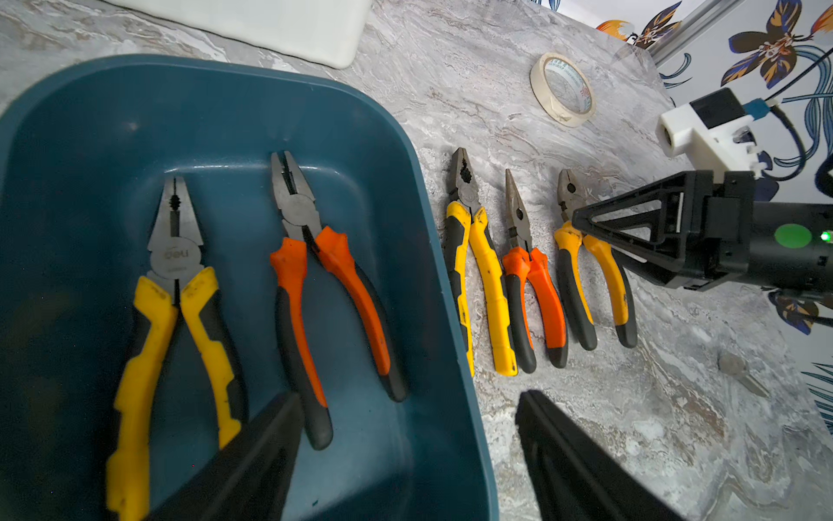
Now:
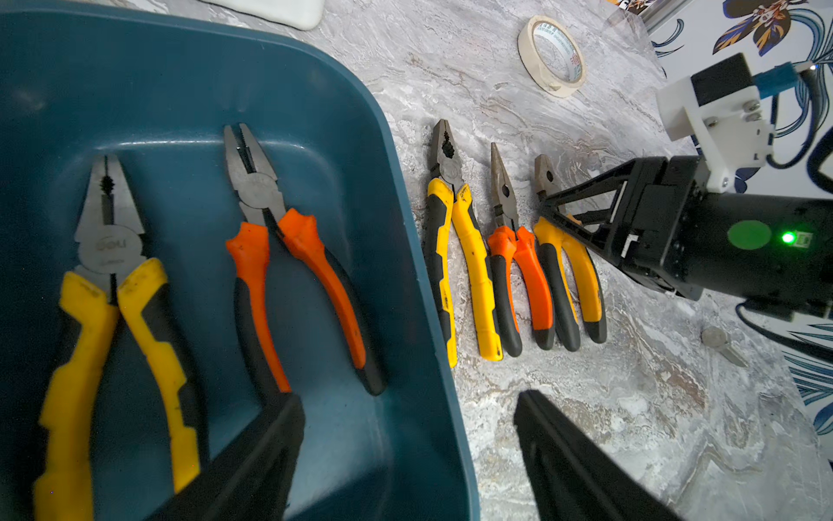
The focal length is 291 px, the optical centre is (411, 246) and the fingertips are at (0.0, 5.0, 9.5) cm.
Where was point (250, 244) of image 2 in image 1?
[291, 257]
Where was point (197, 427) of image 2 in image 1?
[241, 419]
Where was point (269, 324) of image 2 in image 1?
[305, 330]
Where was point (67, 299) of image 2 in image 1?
[140, 299]
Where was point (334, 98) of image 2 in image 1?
[365, 128]
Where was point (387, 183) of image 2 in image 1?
[413, 203]
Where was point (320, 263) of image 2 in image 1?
[351, 276]
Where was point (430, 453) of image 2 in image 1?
[451, 459]
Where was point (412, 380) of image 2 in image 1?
[433, 388]
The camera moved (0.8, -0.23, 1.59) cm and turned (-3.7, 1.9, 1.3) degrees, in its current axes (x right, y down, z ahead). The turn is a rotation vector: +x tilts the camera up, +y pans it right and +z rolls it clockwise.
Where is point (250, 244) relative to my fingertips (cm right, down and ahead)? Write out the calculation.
Match in image 1: (291, 257)
Lens distortion: small
Without the rotation = (291, 257) rotated by (3.7, -1.9, -1.3) degrees = (280, 241)
Shift in x = 280 − 250 = 30 px
Pixels from centre = 280 − 411 = -131 px
Depth = (focal length × move right − pixels from centre × move ahead) ÷ shift = (291 × 0.8 − (-131) × 1.59) ÷ 30 = (232.8 − (-208.29)) ÷ 30 = 441.09 ÷ 30 = 14.7 cm
Right of the camera = (x − centre x) × depth ÷ focal length = (250 − 411) × 14.7 ÷ 291 = -8.1 cm
Down from the camera = (y − centre y) × depth ÷ focal length = (244 − 246) × 14.7 ÷ 291 = -0.1 cm
Offset = (right, down, depth) − fingertips = (-8.1, -0.1, 14.7) − (0.0, 5.0, 9.5) = (-8.1, -5.1, 5.2) cm
Is that point where the fingertips would close? no
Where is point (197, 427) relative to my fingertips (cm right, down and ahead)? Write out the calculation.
Match in image 1: (241, 419)
Lens distortion: small
Without the rotation = (241, 419) rotated by (3.7, -1.9, -1.3) degrees = (238, 401)
Shift in x = 238 − 197 = 41 px
Pixels from centre = 238 − 411 = -173 px
Depth = (focal length × move right − pixels from centre × move ahead) ÷ shift = (291 × 0.8 − (-173) × 1.59) ÷ 41 = (232.8 − (-275.07)) ÷ 41 = 507.87 ÷ 41 = 12.4 cm
Right of the camera ≈ -9.1 cm
Down from the camera ≈ 7.2 cm
Offset = (right, down, depth) − fingertips = (-9.1, 7.2, 12.4) − (0.0, 5.0, 9.5) = (-9.1, 2.2, 2.9) cm
Is that point where the fingertips would close? no
